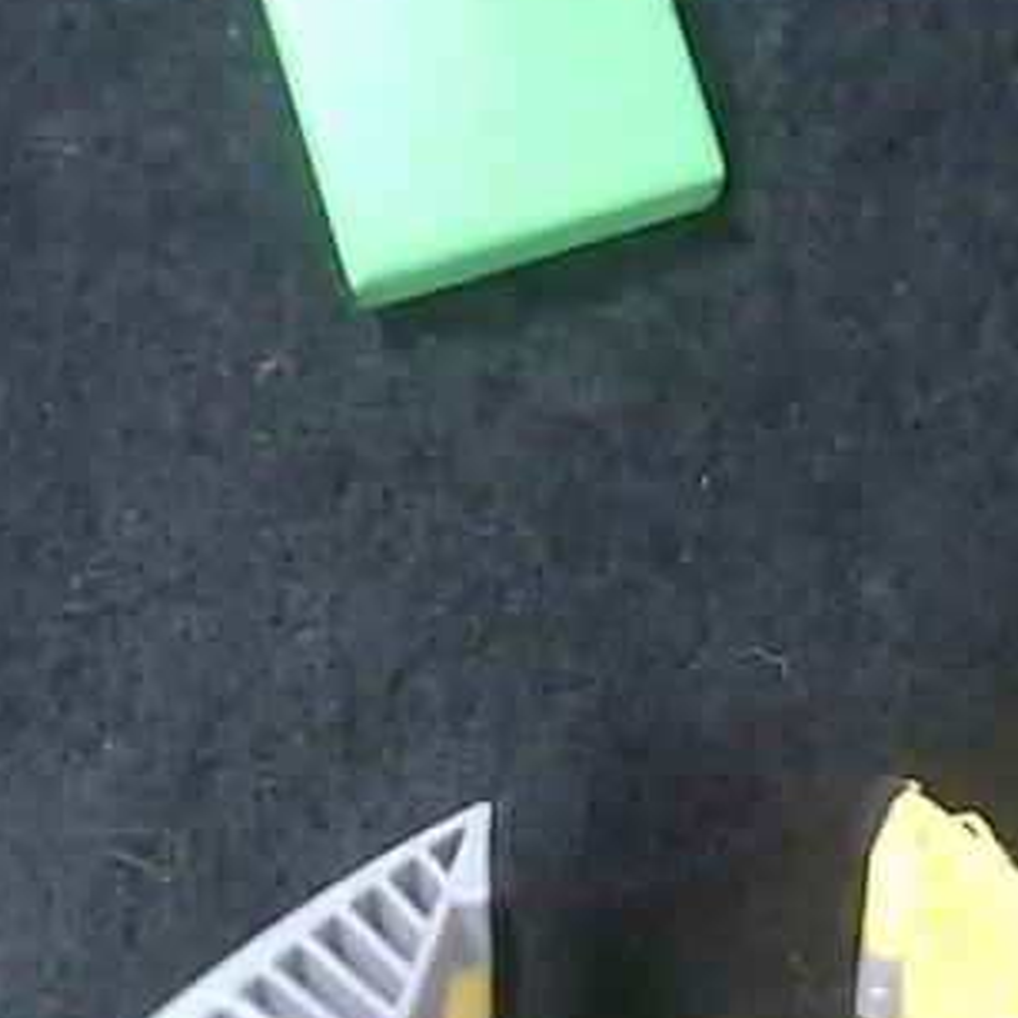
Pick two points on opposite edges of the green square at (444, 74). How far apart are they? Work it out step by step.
True size ≈ 3.8 cm
Edge pixels: (297, 119), (669, 6)
Apparent size = √((669 − 297)² + (119 − 6)²) = 389 px
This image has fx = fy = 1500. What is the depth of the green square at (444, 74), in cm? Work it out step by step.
Depth = focal length × true size / apparent size = 1500 × 3.8 / 389 = 14.7 cm
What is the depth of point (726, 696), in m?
0.154
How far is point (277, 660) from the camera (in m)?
0.156
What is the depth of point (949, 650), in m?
0.154
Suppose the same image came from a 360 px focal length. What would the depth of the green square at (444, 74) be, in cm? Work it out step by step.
Depth = focal length × true size / apparent size = 360 × 3.8 / 389 = 3.5 cm
